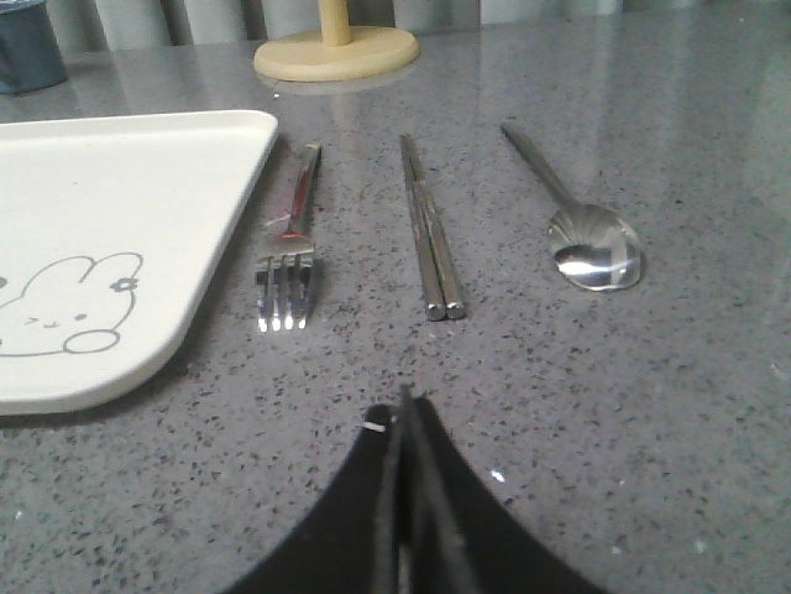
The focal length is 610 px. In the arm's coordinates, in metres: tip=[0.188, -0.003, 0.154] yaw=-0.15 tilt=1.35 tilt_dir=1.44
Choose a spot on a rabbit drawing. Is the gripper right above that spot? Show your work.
Rabbit drawing: pixel (68, 303)
Spot straight below the gripper: (429, 593)
Error right in the image ≈ -0.140 m
Error up in the image ≈ 0.125 m
Image right, in the arm's axes = (cos(yaw), sin(yaw)) = (cos(-0.15), sin(-0.15)) = (0.989, -0.149)
Image up, in the arm's axes = (-sin(yaw), cos(yaw)) = (0.149, 0.989)
Move = error right × image right + error up × image up = -0.140 × (0.989, -0.149) + 0.125 × (0.149, 0.989) = (-0.120, 0.144) m
Goal = tip + move = (0.188, -0.003) + (-0.120, 0.144) = (0.068, 0.141) m
Length of the move = √((-0.120)² + 0.144²) = 0.187 m
Lined up (within 0.02 m)? 0.187 ≥ 0.02, so no
